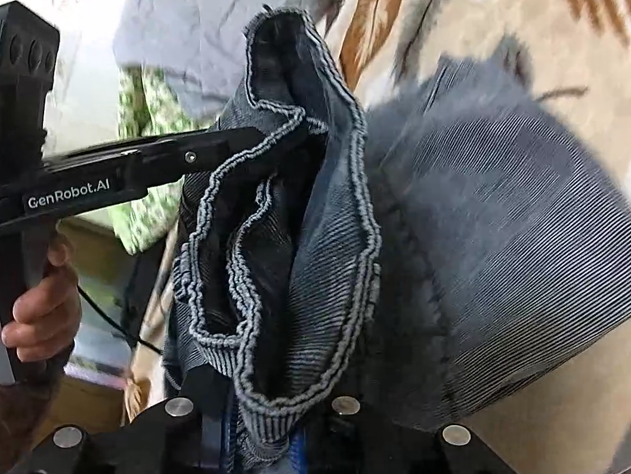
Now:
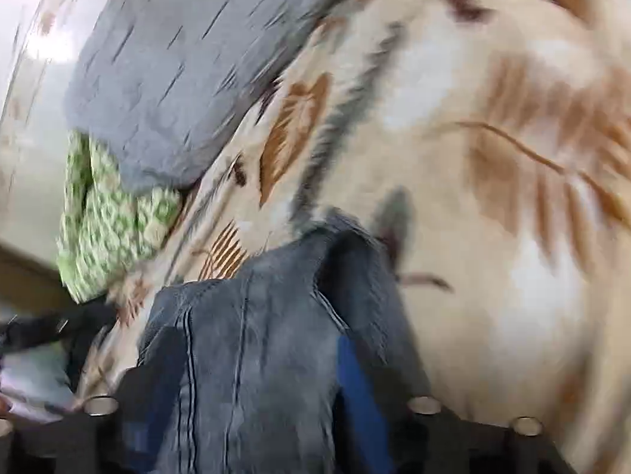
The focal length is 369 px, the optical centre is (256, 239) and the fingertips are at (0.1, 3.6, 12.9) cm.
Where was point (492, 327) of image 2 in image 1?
out of view
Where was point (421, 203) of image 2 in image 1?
[529, 39]
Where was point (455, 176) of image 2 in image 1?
[554, 14]
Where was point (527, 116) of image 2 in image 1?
out of view
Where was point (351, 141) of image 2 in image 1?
[439, 16]
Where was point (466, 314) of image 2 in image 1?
[608, 108]
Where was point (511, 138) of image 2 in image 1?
out of view
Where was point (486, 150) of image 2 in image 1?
out of view
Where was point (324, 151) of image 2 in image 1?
[413, 29]
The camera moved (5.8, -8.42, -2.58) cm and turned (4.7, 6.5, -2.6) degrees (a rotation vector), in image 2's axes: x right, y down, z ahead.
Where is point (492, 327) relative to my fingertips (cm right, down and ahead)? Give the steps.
Match in image 1: out of view, so can't triangulate
Estimated depth ≈ 14.2 cm
Right of the camera ≈ 11.0 cm
Down from the camera ≈ 4.1 cm
From the fingertips = (right, down, depth) - fingertips = (11.0, 4.1, 14.2) - (0.1, 3.6, 12.9) = (10.9, 0.5, 1.3) cm
Between the fingers? no
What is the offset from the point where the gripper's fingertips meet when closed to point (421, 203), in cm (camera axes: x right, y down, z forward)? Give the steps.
Match in image 1: (529, 39)
Lens distortion: too large to triangulate
Estimated depth ≈ 21.5 cm
Right of the camera ≈ 10.4 cm
Down from the camera ≈ -2.3 cm
From the fingertips = (right, down, depth) - fingertips = (10.4, -2.3, 21.5) - (0.1, 3.6, 12.9) = (10.3, -5.9, 8.6) cm
Between the fingers? no
